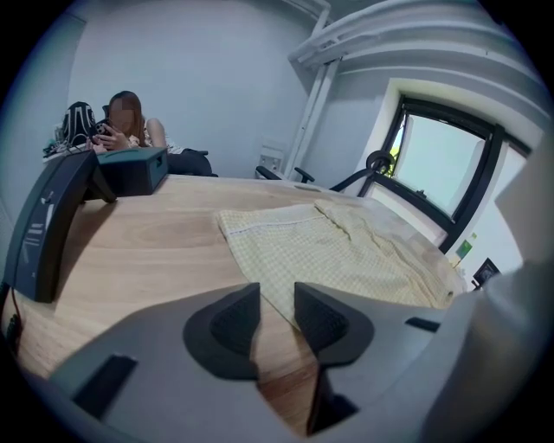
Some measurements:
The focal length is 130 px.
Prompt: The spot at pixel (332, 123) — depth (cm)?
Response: 119.1

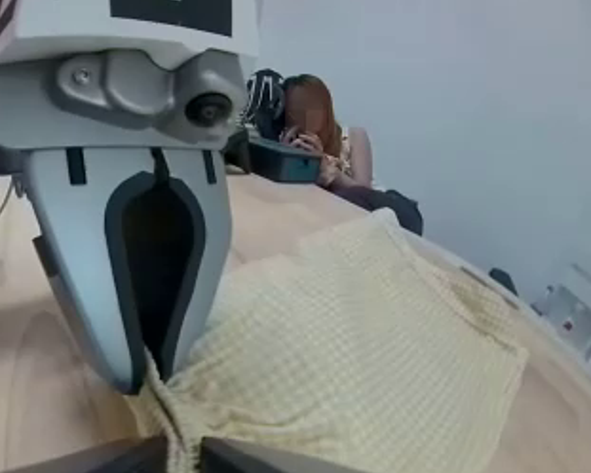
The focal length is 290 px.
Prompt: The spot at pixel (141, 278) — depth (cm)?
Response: 12.4

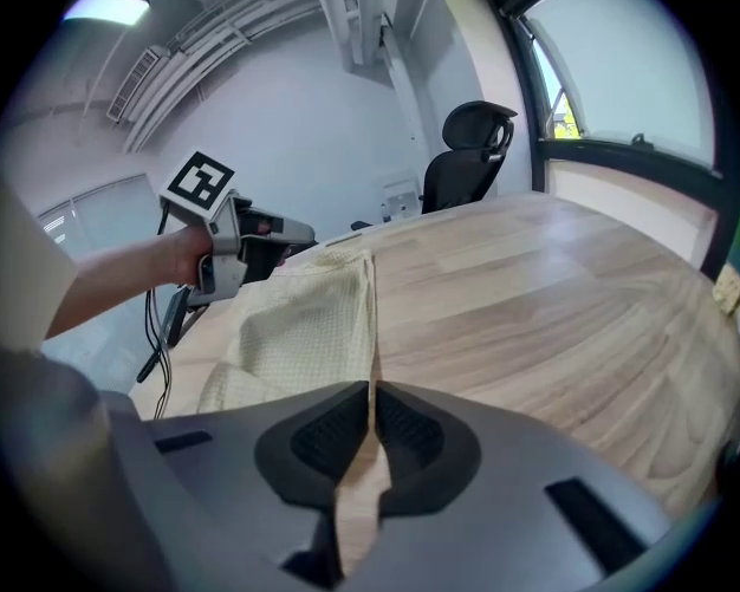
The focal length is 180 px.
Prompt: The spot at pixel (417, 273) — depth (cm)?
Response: 25.5

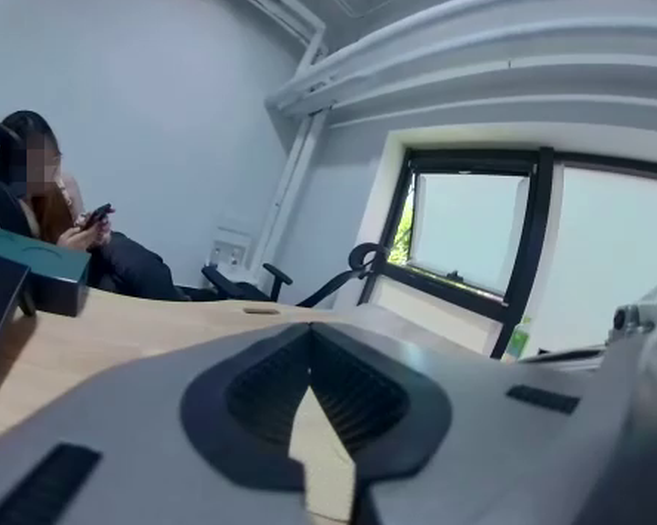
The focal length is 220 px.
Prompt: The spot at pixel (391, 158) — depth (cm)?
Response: 140.0

